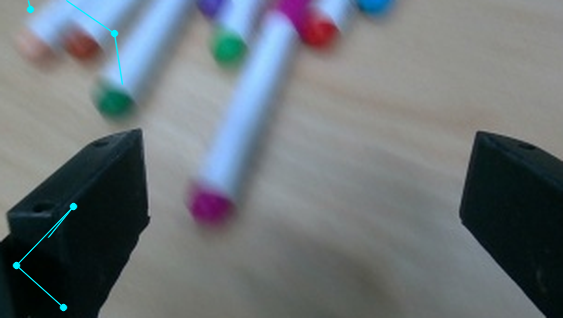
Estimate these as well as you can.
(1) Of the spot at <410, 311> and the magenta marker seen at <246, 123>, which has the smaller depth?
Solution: The spot at <410, 311>.
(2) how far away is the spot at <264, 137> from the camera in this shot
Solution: 5.9 inches.
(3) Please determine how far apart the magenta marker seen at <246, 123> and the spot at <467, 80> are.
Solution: 3.5 inches.
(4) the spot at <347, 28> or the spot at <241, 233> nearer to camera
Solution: The spot at <241, 233>.
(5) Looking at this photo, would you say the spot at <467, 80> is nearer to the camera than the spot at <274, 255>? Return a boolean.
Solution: False
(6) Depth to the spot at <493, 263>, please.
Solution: 5.0 inches.
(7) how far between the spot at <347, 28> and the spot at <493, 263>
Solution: 4.2 inches.
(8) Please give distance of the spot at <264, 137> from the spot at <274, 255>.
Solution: 1.7 inches.
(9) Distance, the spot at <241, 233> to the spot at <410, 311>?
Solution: 2.2 inches.
